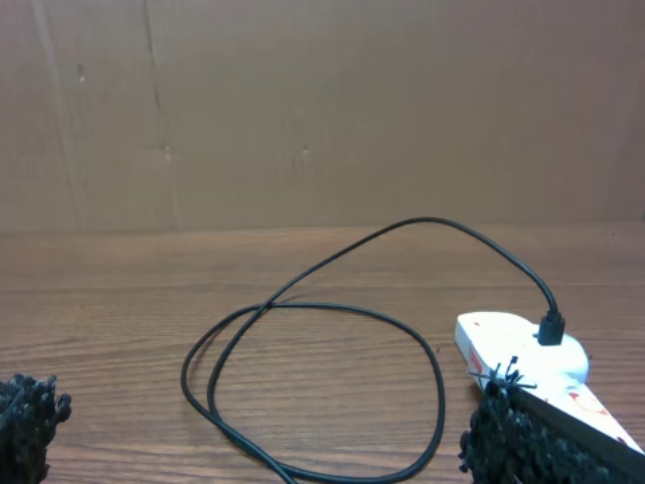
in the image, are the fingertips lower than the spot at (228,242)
Yes.

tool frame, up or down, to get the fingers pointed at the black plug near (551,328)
Move down.

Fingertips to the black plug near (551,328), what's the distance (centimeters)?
Around 27.0 centimeters to the black plug near (551,328).

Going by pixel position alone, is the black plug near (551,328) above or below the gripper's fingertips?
The black plug near (551,328) appears above the gripper's fingertips in the image.

